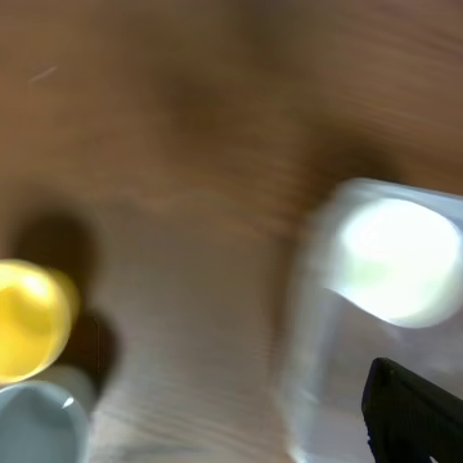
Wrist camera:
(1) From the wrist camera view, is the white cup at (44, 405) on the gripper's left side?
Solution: Yes.
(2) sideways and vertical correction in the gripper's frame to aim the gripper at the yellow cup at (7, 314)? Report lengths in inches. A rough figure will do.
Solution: 5in to the left, 5in down.
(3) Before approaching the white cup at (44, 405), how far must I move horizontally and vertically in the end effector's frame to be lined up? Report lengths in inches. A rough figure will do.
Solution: 4in to the left, 8in down.
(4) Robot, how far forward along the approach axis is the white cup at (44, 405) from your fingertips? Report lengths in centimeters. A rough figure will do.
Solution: 17cm.
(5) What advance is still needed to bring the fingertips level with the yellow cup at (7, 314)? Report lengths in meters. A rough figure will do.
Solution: 0.19m.
